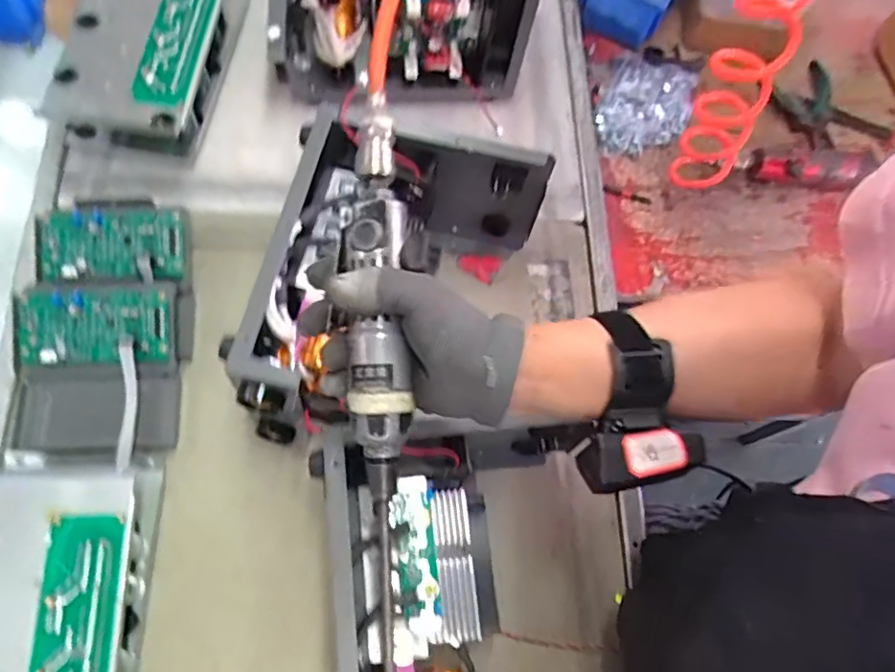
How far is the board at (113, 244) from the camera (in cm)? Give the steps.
Endpoints: (35, 243), (190, 243)
Real span ≈ 16.0 cm
Span in the image = 190 − 35 = 155 px
Focal length ≈ 580 px
Distance = focal length × real span / span in the image = 580 × 16.0 / 155 = 59.9 cm
